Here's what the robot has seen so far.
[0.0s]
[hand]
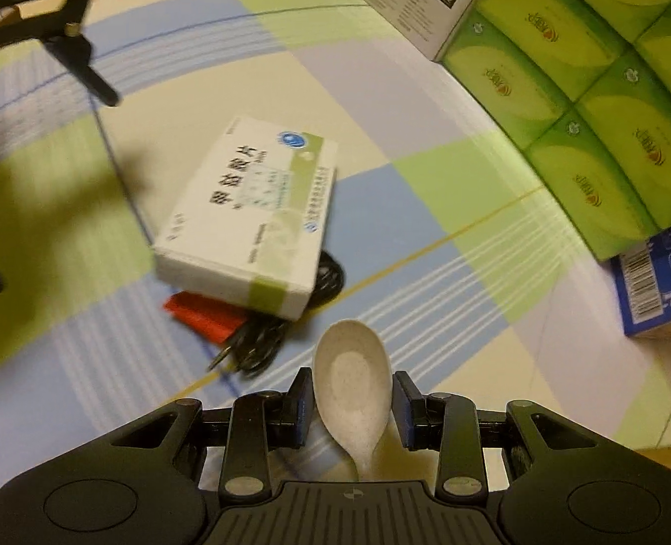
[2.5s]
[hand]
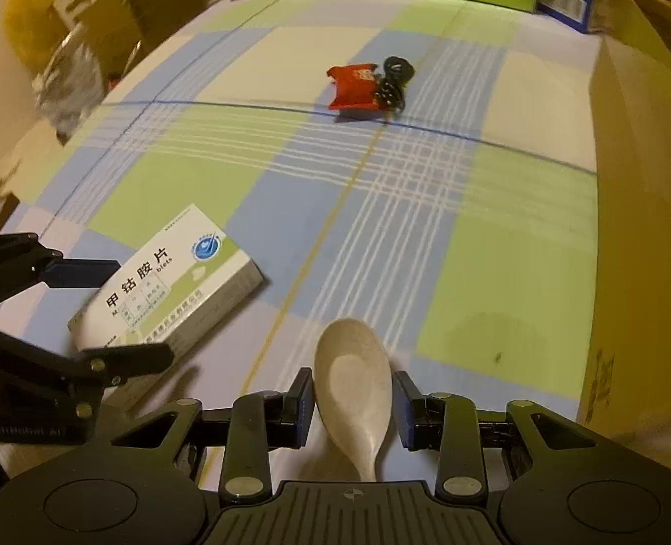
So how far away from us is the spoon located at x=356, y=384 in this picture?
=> 136 mm
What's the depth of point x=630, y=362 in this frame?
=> 105 mm
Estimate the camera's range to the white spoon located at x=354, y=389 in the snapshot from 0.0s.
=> 137 mm
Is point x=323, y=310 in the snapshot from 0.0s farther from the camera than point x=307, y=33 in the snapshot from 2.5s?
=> no
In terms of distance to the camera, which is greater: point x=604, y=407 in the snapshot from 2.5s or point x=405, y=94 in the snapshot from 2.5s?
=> point x=405, y=94 in the snapshot from 2.5s
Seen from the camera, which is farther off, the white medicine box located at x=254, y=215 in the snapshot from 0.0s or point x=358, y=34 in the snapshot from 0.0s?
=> point x=358, y=34 in the snapshot from 0.0s
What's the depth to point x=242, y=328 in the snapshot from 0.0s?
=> 163 mm
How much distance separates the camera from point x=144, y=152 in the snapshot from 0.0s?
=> 201 mm
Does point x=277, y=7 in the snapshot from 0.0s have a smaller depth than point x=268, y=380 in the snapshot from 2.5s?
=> no
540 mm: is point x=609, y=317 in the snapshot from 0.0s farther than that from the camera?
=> no
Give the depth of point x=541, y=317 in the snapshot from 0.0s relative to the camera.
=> 233 mm
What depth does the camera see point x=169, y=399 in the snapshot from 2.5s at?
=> 183 mm
